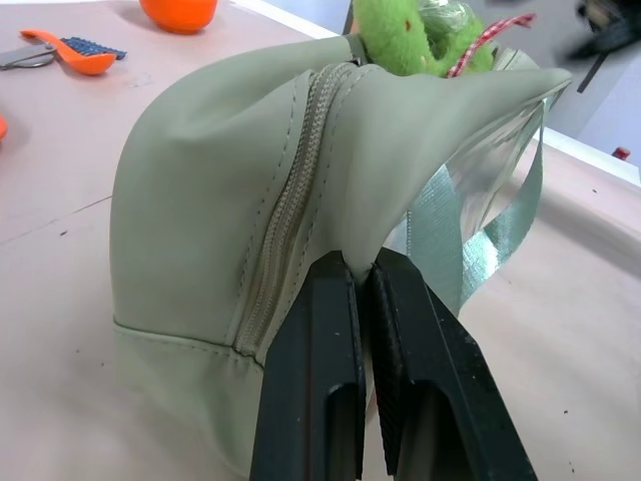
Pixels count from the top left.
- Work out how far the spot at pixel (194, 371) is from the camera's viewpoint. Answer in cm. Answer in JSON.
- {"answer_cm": 12.3}
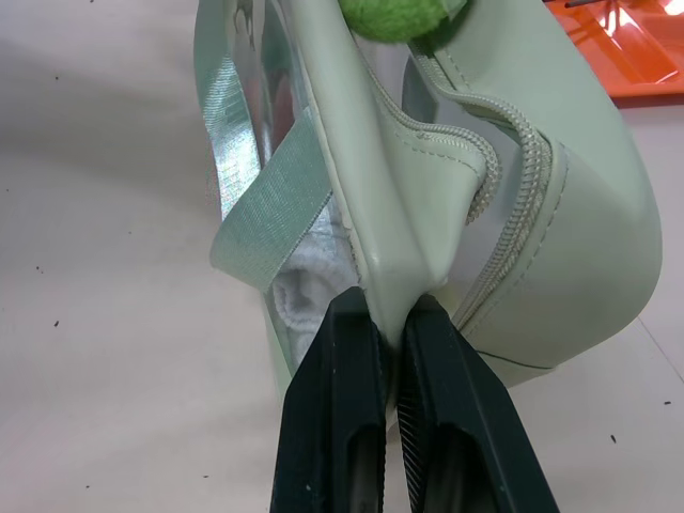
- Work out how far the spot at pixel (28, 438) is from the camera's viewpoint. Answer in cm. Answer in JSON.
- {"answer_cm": 17.8}
